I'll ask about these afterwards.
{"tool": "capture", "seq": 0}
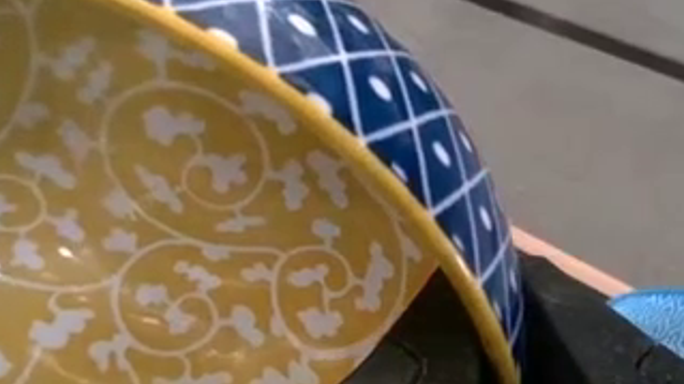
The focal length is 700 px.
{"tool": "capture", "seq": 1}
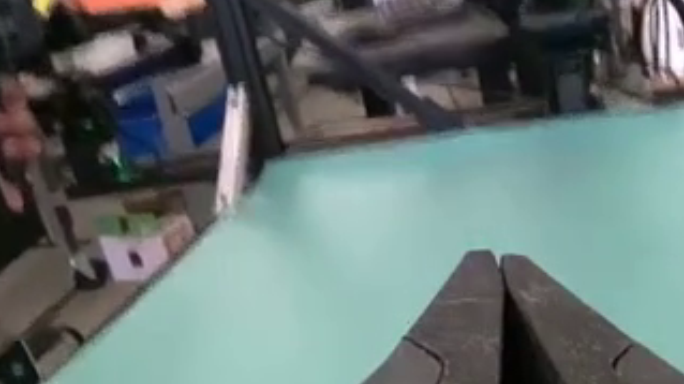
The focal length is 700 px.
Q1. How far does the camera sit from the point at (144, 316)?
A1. Close to 57.9 centimetres.

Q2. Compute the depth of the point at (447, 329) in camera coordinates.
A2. The depth is 7.8 centimetres.

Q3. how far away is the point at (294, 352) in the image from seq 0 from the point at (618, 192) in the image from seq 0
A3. About 156.1 centimetres apart.

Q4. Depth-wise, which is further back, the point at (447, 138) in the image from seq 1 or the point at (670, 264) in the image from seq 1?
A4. That would be the point at (447, 138) in the image from seq 1.

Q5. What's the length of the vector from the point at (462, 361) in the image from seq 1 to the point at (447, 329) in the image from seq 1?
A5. Best guess: 0.9 centimetres.

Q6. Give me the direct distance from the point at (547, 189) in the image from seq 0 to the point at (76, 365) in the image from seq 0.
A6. I'd say 153.2 centimetres.

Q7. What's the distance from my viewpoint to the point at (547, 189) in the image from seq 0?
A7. Depth: 158.1 centimetres.

